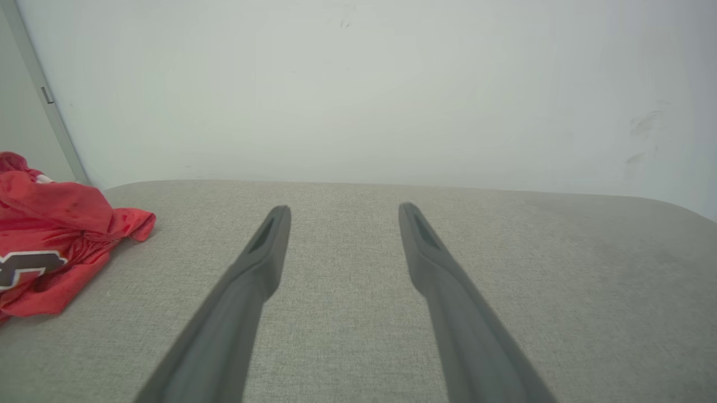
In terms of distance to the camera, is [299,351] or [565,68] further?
[565,68]

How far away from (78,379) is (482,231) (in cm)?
41.2

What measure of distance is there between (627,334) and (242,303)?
333mm

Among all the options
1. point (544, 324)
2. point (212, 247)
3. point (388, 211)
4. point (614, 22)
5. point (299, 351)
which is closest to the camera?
point (299, 351)

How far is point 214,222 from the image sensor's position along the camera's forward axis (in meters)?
0.345

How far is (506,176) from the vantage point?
2.275ft

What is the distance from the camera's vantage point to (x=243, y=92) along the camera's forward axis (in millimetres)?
586

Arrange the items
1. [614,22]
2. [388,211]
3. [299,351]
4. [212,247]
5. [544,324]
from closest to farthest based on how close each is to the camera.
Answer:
[299,351]
[544,324]
[212,247]
[388,211]
[614,22]

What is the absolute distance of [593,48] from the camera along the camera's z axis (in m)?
0.555

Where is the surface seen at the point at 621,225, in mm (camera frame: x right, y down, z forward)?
(404, 52, 399)

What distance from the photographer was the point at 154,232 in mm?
322

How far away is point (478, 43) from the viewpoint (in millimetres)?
549

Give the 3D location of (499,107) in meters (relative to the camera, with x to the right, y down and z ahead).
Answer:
(0.322, -0.192, 0.611)

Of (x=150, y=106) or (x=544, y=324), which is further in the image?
(x=150, y=106)

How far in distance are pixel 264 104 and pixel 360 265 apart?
18.17 inches

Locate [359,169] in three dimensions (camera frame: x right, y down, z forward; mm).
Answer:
(6, -55, 675)

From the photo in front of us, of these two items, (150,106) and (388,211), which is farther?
(150,106)

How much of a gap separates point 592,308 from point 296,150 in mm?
583

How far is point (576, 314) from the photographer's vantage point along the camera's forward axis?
0.247 m

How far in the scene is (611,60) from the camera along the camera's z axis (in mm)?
565

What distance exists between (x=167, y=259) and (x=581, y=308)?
1.370 feet

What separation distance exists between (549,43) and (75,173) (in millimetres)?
1137

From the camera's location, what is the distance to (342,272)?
27.8cm
